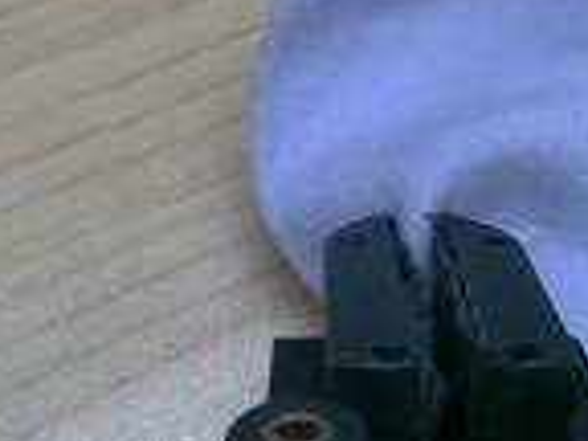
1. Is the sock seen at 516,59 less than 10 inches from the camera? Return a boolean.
True
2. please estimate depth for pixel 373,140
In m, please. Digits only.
0.109
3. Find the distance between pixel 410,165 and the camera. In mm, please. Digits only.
105
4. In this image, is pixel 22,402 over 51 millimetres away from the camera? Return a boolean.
True
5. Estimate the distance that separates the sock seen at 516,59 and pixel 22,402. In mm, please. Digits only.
79
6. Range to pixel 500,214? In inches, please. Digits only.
4.1
